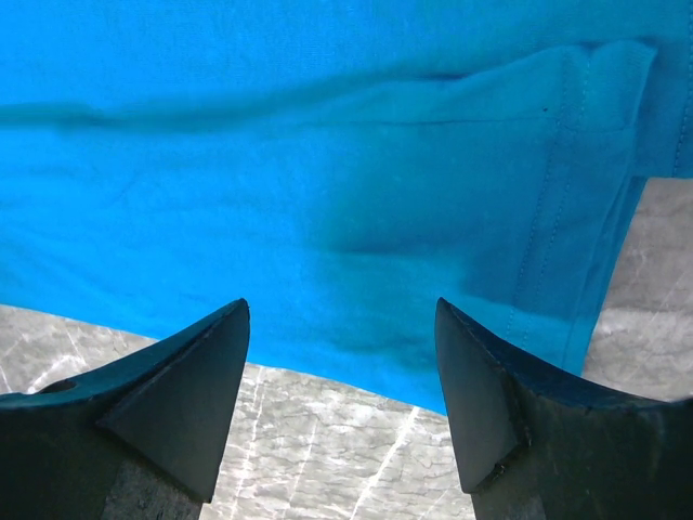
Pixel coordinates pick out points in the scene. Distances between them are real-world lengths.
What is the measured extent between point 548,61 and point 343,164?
0.232 ft

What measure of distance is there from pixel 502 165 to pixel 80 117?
6.86 inches

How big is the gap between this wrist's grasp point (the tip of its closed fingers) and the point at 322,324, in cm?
4.7

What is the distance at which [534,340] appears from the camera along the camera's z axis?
0.16 metres

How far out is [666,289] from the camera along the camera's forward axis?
139mm

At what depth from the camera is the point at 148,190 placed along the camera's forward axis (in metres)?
0.19

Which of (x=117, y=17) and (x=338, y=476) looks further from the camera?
(x=338, y=476)

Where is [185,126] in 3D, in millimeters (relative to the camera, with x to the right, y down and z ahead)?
(-67, -52, 167)

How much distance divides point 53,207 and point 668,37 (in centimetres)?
25.7

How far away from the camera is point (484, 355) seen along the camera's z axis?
0.09m

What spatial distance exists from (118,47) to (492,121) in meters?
0.14

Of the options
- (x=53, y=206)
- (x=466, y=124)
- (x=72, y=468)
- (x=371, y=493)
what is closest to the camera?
(x=72, y=468)

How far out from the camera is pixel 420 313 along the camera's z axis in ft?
0.57

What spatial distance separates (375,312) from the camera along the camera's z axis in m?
0.18

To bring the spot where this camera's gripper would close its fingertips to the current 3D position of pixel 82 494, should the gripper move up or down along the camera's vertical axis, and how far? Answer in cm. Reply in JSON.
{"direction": "down", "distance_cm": 1.7}

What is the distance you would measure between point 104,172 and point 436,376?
6.89 inches

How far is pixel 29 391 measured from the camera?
12.77 inches

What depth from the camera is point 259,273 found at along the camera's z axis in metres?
0.19

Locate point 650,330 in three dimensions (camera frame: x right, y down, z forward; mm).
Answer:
(103, 25, 147)

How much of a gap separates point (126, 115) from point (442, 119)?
128 millimetres

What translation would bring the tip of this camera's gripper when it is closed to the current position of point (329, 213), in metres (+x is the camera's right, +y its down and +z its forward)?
(-0.004, -0.035, 0.014)

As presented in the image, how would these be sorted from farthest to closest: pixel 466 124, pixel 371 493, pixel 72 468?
pixel 371 493
pixel 466 124
pixel 72 468

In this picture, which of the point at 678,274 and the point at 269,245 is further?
the point at 269,245

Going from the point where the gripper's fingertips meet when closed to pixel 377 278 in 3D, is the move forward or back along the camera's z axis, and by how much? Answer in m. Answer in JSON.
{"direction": "forward", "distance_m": 0.022}

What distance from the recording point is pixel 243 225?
0.18 meters

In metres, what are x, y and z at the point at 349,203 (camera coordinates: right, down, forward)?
(-0.002, -0.020, 0.158)

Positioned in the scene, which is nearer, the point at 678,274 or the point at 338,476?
the point at 678,274
